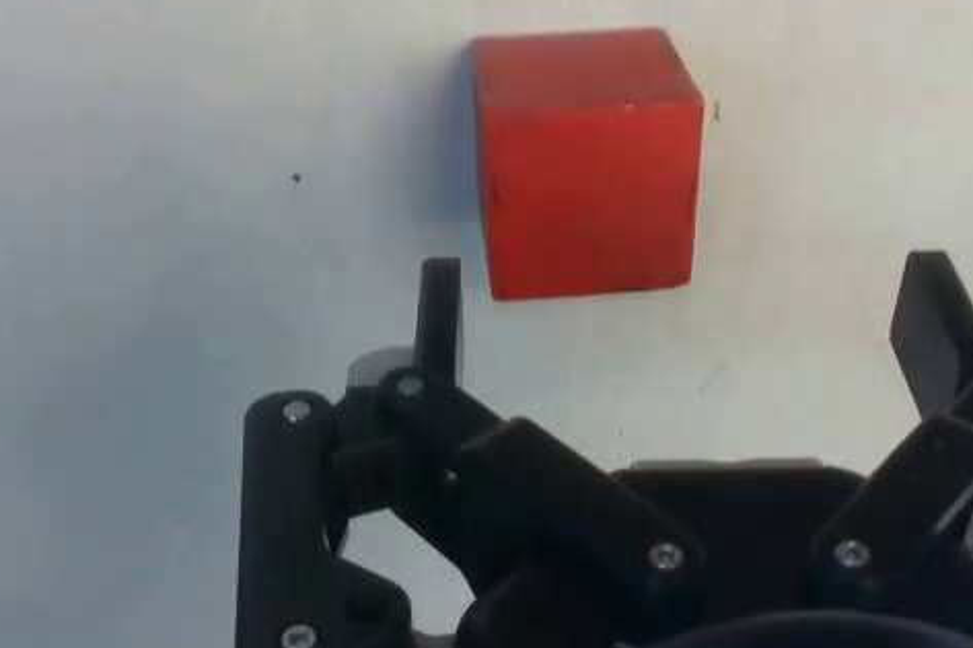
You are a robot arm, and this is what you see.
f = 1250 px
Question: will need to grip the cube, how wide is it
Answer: 5.1 centimeters

